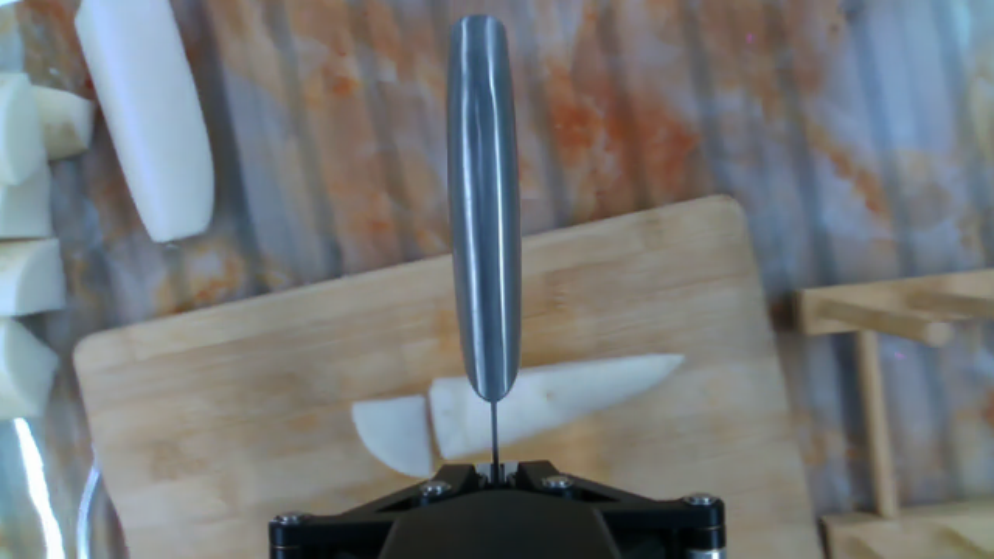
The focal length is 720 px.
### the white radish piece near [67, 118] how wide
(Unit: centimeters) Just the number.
2.7

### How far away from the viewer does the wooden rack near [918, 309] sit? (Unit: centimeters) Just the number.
33.4

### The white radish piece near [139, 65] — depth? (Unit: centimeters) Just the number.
35.3

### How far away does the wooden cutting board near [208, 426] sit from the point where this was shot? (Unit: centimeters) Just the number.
35.3

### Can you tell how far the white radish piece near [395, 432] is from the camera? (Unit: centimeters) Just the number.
33.6

